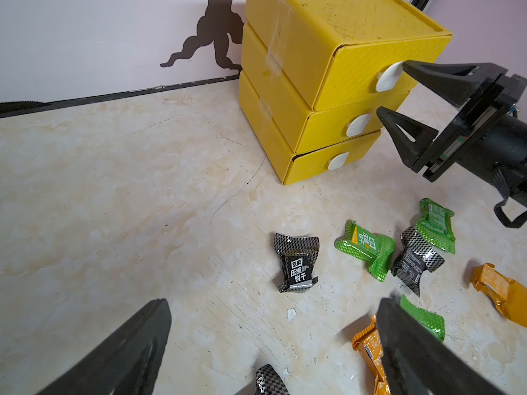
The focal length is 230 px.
Input: If the end effector travels 37 cm straight along where it's pointed, does it stop short of the black packet at pixel 297,250? Answer yes or no.
Output: no
Input: My fingers vs the green packet at pixel 365,246: how far apart, left to right in cm?
Output: right by 14.3 cm
Input: Quick check: fingertips to the green packet at pixel 365,246, along the approach axis, how far in cm?
Output: 19.6 cm
Input: Where is the top drawer at pixel 333,37 left-right relative to the gripper fingers, and how far in cm?
Output: right by 6.1 cm
Input: How far do the fingertips need to slide left or right to match up with the black packet at pixel 297,250 in cm?
Output: right by 4.3 cm
